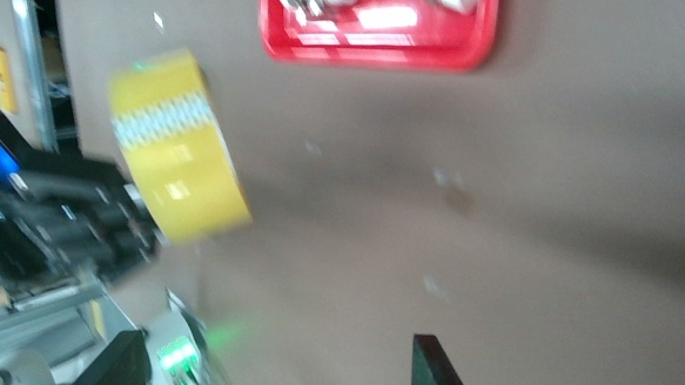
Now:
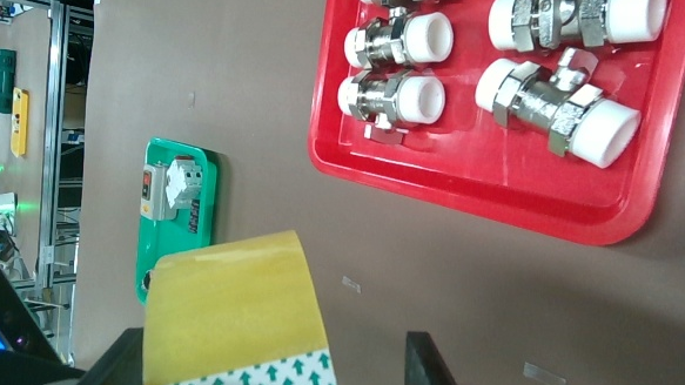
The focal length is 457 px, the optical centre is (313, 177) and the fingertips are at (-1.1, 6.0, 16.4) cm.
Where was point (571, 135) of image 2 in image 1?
out of view
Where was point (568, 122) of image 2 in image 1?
out of view
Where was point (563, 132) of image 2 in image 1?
out of view
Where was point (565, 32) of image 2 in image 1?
out of view
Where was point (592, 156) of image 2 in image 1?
[455, 4]
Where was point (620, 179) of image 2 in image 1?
[474, 17]
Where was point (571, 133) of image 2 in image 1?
out of view
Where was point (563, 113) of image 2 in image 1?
out of view
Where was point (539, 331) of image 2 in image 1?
[441, 146]
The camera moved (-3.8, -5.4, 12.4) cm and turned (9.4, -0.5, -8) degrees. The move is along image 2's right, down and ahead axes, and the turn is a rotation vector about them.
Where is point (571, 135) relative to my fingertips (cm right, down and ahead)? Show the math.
Same point in image 1: out of view, so can't triangulate
Depth ≈ 29.0 cm
Right of the camera ≈ 16.6 cm
Down from the camera ≈ -2.7 cm
Offset = (right, down, depth) - fingertips = (16.6, -2.7, 29.0) - (-1.1, 6.0, 16.4) = (17.7, -8.7, 12.6) cm
Between the fingers? no
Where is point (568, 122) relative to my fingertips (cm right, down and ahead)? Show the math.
Same point in image 1: out of view, so can't triangulate
Depth ≈ 29.0 cm
Right of the camera ≈ 16.4 cm
Down from the camera ≈ -3.6 cm
Offset = (right, down, depth) - fingertips = (16.4, -3.6, 29.0) - (-1.1, 6.0, 16.4) = (17.5, -9.6, 12.6) cm
Between the fingers? no
